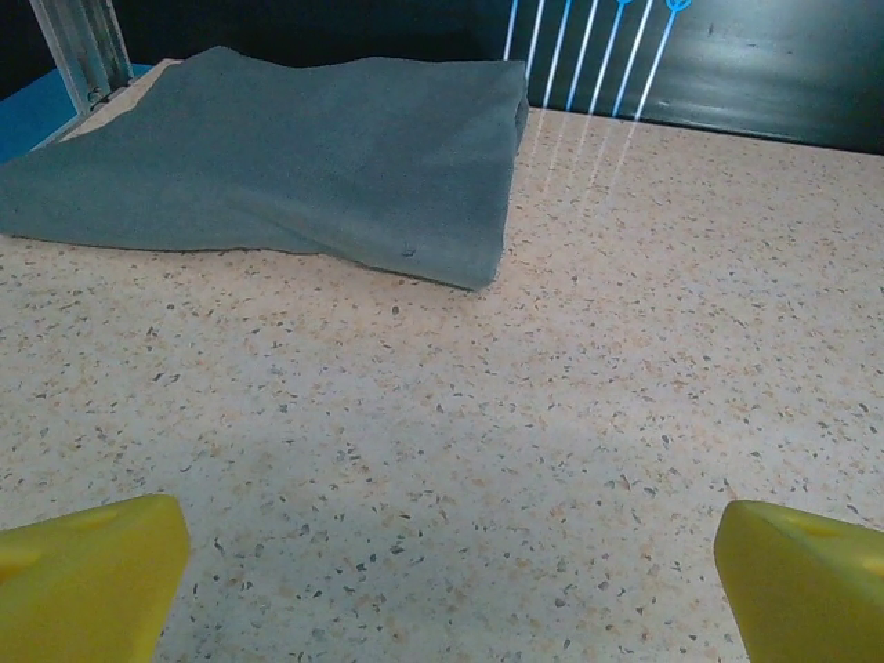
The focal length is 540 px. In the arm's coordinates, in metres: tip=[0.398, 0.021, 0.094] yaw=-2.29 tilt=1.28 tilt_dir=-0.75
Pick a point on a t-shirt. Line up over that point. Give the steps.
T-shirt: at (276, 159)
Where the gripper would land: (416, 660)
Offset right in the picture: about -0.079 m
Offset up in the picture: about 0.194 m
Picture right, in the arm's axes = (cos(yaw), sin(yaw)) = (cos(-2.29), sin(-2.29)) = (-0.659, -0.752)
Picture up, in the arm's axes = (-sin(yaw), cos(yaw)) = (0.752, -0.659)
Move = offset right * picture right + offset up * picture up = -0.079 * (-0.659, -0.752) + 0.194 * (0.752, -0.659) = (0.198, -0.068) m
Goal = tip + move = (0.398, 0.021) + (0.198, -0.068) = (0.596, -0.047) m
Length of the move = sqrt(0.198^2 + (-0.068)^2) = 0.209 m
Lined up before moving (within 0.02 m)? 0.209 >= 0.02, so no
